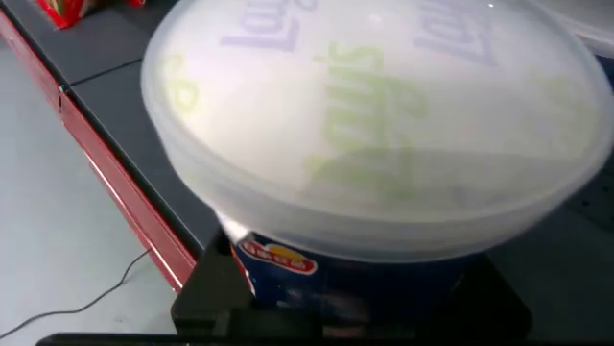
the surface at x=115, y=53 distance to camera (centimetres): 47
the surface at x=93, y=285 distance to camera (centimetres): 107
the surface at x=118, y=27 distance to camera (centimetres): 52
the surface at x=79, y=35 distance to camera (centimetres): 50
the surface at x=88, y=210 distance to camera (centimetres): 122
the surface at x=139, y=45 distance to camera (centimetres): 49
